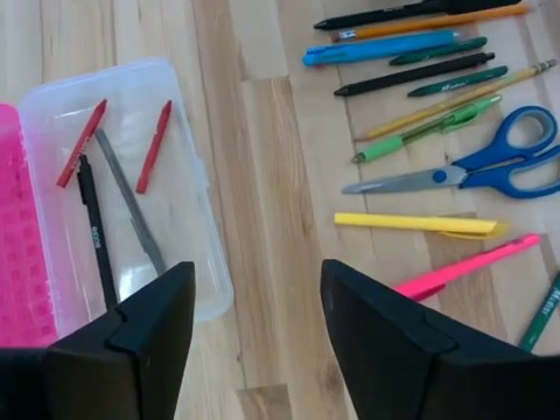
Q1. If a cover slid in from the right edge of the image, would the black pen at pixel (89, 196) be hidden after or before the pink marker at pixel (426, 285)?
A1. After.

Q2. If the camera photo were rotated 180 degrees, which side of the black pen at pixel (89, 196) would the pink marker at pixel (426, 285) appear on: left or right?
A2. Left.

